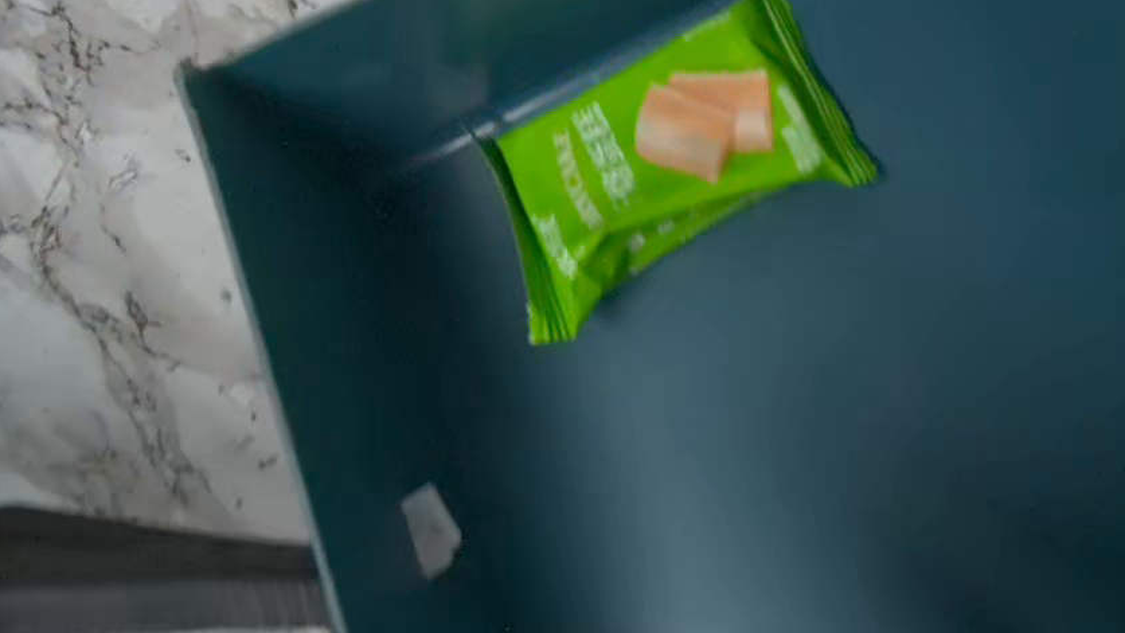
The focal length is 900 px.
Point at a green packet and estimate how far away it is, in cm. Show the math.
Location: (717, 122)
Edges: (516, 238), (820, 80)
Apparent size = sqrt((820 - 516)**2 + (238 - 80)**2) = 343 px
Actual size ~ 7.7 cm
Depth = focal length * actual size / apparent size = 900 * 7.7 / 343 = 20.2 cm
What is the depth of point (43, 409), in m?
0.299
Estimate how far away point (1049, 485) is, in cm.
19.3
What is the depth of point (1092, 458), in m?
0.192
